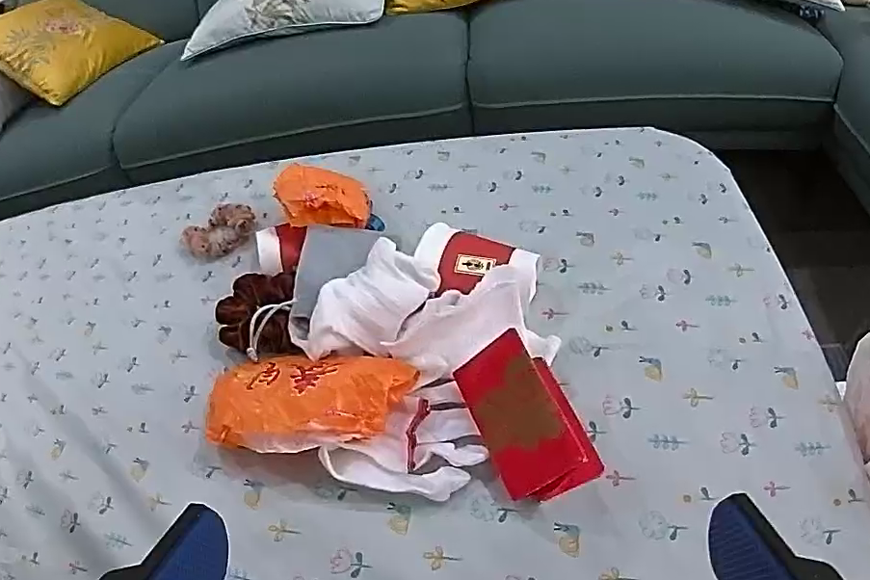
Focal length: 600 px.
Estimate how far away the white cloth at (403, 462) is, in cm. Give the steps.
Real size ≈ 7.8 cm
Endpoints: (364, 486), (472, 420)
Size in pixels = √((472 − 364)² + (486 − 420)²) = 127 px
Distance from the camera = focal length × real size / size in pixels = 600 × 7.8 / 127 = 36.9 cm
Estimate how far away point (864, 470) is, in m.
0.303
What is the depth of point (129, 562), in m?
0.318
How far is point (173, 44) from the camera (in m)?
1.243
